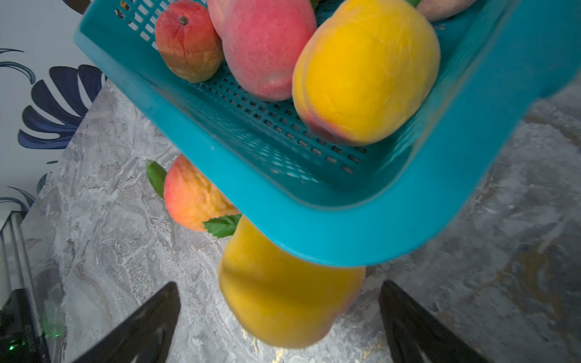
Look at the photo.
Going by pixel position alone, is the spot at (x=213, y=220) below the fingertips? no
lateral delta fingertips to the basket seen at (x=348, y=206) right: 0.017 metres
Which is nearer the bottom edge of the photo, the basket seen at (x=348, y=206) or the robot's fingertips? the robot's fingertips
